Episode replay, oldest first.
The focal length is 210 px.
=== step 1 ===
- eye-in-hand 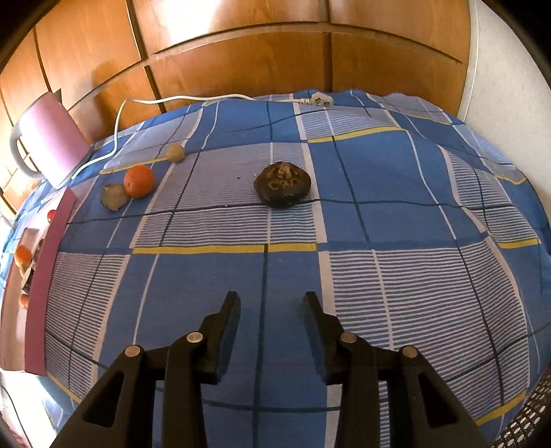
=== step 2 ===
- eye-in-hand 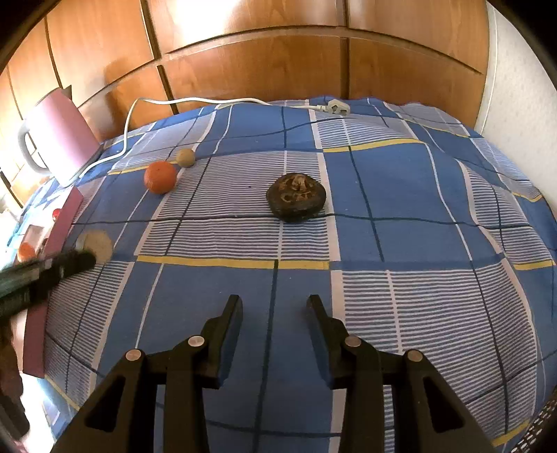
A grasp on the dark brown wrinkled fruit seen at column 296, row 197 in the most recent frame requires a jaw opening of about 4.7 cm.
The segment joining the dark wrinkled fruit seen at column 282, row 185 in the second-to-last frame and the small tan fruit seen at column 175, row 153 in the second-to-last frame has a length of 16.6 cm.
